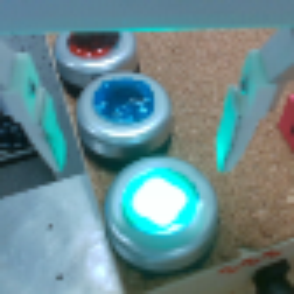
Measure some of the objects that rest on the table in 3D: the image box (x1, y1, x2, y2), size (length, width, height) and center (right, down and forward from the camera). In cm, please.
round silver push light: [105, 158, 217, 273], [6.5, 6.4, 3.8], [0.8, 4.3, 22.4] cm
round silver push light: [77, 74, 172, 161], [6.3, 5.9, 4.4], [-1.5, -1.8, 26.6] cm

